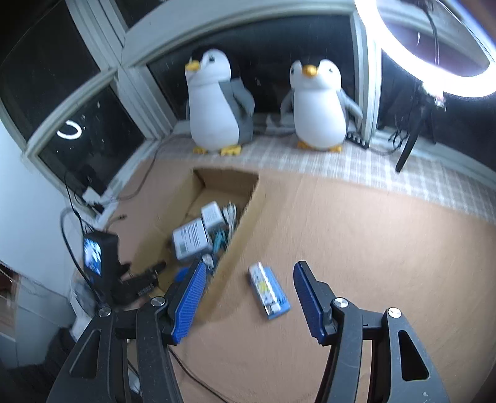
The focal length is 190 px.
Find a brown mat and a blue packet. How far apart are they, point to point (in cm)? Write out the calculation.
Brown mat: at (341, 248), depth ≈ 28.0 cm
Blue packet: at (268, 290), depth ≈ 26.2 cm
Difference across the image ≈ 13.3 cm
Depth difference = 28.0 - 26.2 = 1.8 cm
Straight-line distance = sqrt(difference across the image^2 + depth difference^2) = sqrt(13.3^2 + 1.8^2) = 13.4 cm
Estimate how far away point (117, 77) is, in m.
0.419
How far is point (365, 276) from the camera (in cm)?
24.4
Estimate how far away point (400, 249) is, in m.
0.243
